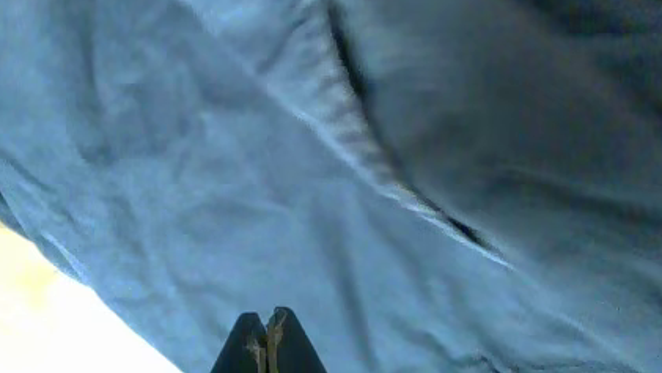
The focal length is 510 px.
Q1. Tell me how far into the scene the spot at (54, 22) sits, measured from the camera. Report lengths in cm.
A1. around 19.5cm

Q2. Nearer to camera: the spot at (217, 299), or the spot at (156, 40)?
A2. the spot at (156, 40)

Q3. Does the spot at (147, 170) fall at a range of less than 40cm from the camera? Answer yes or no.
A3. yes

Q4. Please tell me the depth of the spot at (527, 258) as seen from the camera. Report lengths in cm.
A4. around 17.8cm

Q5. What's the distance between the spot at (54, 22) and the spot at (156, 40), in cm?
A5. around 4.6cm

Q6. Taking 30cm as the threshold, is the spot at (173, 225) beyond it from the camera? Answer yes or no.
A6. no

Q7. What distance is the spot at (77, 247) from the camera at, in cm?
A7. around 23.1cm

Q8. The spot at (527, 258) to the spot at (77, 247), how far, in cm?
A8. around 19.2cm

